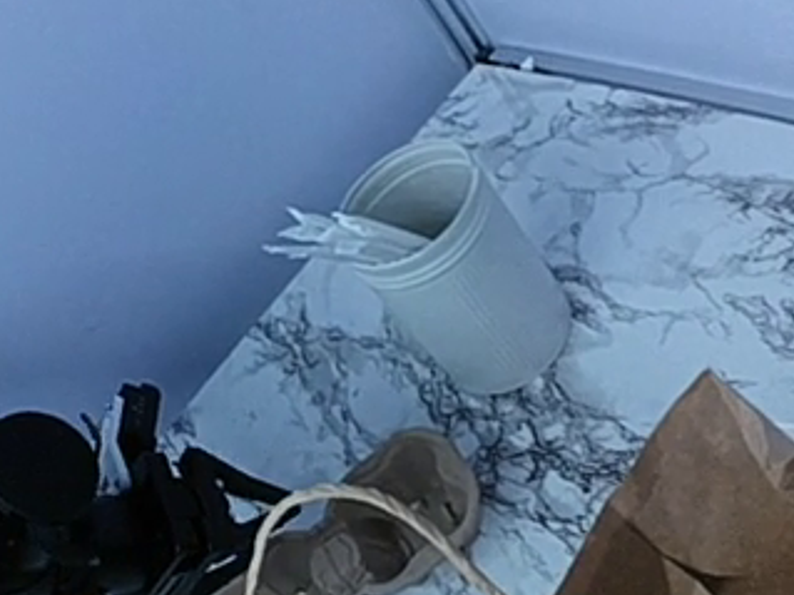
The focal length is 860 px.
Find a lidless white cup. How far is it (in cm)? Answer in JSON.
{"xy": [479, 299], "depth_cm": 53.7}
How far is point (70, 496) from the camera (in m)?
0.365
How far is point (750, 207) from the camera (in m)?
0.568
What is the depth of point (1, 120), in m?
0.677
